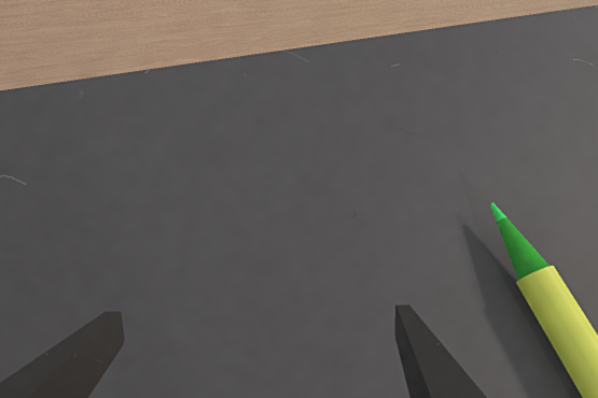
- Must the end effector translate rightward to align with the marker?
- yep
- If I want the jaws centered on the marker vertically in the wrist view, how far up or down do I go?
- down by 47 millimeters
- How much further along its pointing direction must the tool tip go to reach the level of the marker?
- 61 millimeters
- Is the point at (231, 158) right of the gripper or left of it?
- left
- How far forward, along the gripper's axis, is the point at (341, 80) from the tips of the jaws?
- 181 millimeters
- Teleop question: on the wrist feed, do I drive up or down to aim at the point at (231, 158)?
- up
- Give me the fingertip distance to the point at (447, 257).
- 130 millimeters
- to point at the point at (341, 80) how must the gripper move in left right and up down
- right by 28 millimeters, up by 61 millimeters
